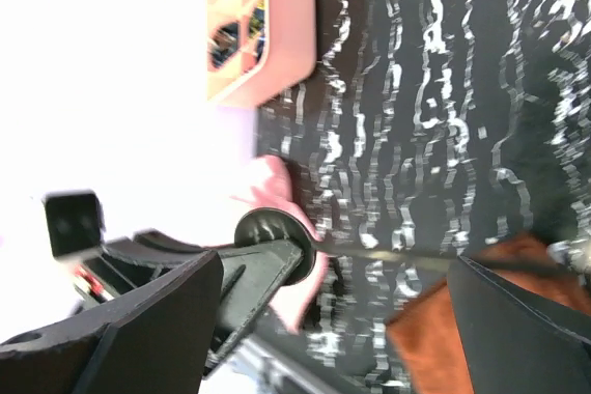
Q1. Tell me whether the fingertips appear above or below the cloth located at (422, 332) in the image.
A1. Above.

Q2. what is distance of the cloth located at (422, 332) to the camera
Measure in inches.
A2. 14.9 in.

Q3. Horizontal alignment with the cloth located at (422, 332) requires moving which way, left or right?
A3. Right.

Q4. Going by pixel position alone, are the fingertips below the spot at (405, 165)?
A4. Yes.

